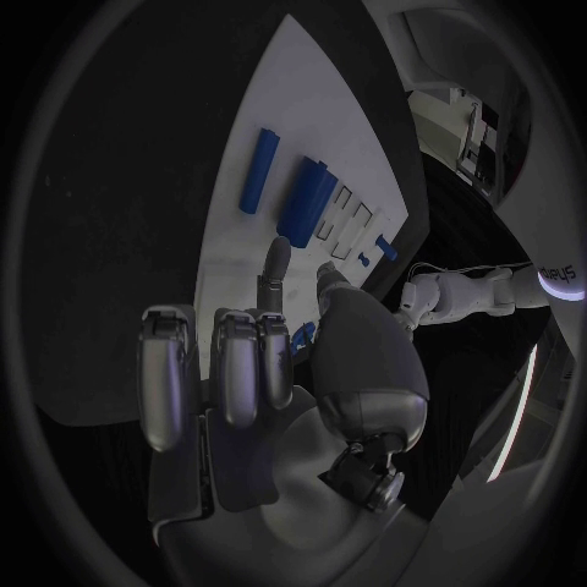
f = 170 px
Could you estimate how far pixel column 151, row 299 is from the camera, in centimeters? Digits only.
13.0
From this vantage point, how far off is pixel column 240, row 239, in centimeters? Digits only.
14.9
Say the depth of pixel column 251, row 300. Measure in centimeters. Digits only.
20.6
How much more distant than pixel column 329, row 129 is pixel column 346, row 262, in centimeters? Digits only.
15.1
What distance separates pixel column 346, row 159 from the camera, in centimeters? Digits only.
14.9
